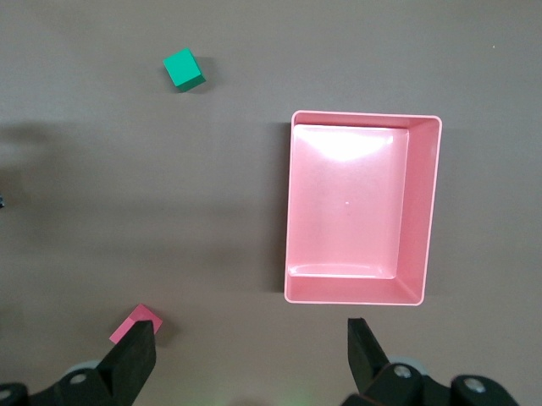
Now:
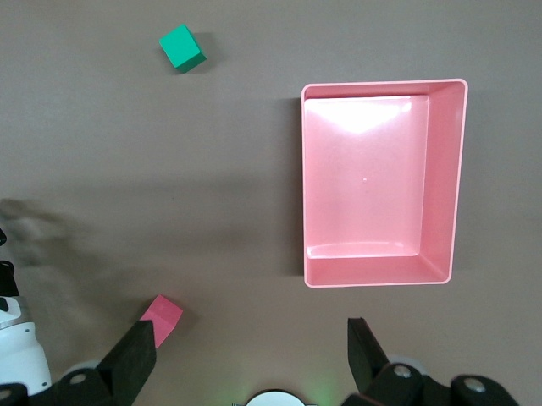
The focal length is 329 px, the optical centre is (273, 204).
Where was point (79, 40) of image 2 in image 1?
[86, 54]
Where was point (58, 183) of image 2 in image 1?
[50, 187]
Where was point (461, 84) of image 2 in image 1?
[437, 120]
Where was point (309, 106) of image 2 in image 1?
[298, 133]
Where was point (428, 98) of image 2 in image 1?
[407, 132]
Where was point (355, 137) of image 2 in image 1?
[339, 163]
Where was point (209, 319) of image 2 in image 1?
[188, 332]
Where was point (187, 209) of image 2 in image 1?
[175, 220]
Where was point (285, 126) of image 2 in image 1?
[275, 148]
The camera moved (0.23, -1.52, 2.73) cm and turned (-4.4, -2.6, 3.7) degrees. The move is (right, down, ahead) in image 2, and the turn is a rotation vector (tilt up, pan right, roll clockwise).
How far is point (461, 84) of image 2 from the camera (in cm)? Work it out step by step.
Match in image 1: (437, 120)
Lens distortion: small
Corrected for the turn = (437, 120) rotated by (4.4, 2.6, -3.7) degrees = (453, 79)
Disparity in x = 453 − 461 = -8 px, too small to triangulate
Estimated depth ≈ 46.9 cm
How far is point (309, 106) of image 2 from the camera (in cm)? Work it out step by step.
Match in image 1: (298, 133)
Lens distortion: small
Corrected for the turn = (298, 133) rotated by (4.4, 2.6, -3.7) degrees = (308, 104)
Disparity in y = 104 − 106 = -2 px, too small to triangulate
Estimated depth ≈ 57.1 cm
